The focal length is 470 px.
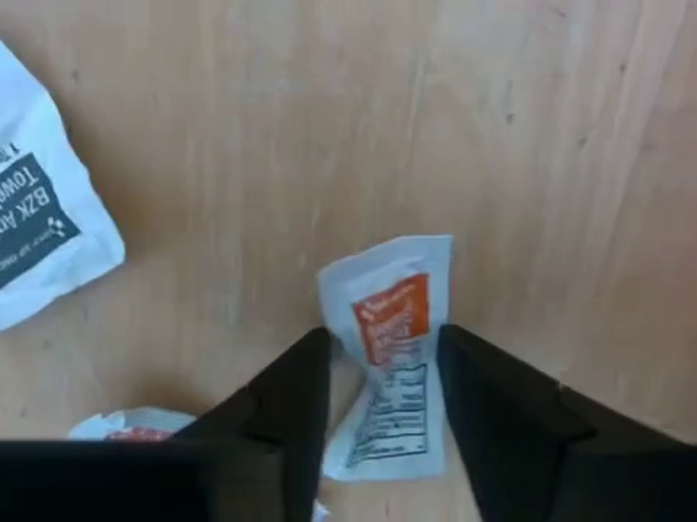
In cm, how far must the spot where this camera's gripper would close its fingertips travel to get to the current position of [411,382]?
1.2

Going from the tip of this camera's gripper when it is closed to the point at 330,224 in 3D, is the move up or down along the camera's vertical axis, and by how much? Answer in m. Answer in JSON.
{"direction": "up", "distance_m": 0.027}

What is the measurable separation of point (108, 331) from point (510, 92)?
3.98 inches

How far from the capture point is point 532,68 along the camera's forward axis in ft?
0.30

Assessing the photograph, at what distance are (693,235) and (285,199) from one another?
0.288 feet

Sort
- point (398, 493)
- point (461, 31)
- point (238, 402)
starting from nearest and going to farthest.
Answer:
point (238, 402) → point (461, 31) → point (398, 493)

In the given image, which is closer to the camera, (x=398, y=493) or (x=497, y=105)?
(x=497, y=105)

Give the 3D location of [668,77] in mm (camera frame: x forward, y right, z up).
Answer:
(93, 63, 36)

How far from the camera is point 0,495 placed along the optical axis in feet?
0.11

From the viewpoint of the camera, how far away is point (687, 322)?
0.11 meters

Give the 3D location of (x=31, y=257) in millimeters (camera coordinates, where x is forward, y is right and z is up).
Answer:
(98, -68, 1)

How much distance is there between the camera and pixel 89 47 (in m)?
0.09

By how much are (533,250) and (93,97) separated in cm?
9.6

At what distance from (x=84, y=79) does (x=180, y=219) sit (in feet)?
0.11

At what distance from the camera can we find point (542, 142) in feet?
0.31

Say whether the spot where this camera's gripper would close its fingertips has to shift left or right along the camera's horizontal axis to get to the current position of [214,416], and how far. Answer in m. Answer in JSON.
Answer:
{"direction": "left", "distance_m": 0.026}

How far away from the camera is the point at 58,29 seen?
8.8 centimetres

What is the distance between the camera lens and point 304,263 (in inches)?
4.02

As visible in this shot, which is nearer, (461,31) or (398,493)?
(461,31)

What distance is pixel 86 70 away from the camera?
90 mm

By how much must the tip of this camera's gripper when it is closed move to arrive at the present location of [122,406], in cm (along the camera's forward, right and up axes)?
(0.2, -6.2, -1.6)

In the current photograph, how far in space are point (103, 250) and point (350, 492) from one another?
83mm

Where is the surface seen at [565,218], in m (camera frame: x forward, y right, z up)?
(0.100, 0.046, 0.009)

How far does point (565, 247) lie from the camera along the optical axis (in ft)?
0.34

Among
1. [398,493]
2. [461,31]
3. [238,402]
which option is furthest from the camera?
[398,493]

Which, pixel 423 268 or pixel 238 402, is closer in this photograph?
pixel 238 402
